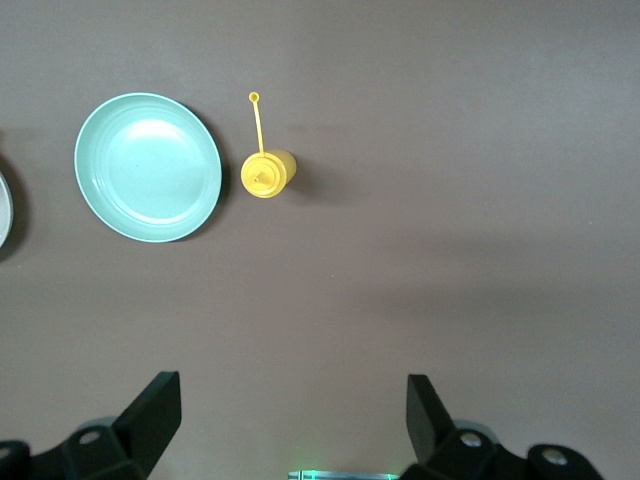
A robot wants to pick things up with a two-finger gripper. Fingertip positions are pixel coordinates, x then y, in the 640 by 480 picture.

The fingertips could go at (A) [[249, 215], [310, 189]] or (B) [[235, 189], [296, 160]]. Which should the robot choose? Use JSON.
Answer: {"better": "B", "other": "slips"}

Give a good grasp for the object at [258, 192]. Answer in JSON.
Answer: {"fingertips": [[236, 186], [287, 151]]}

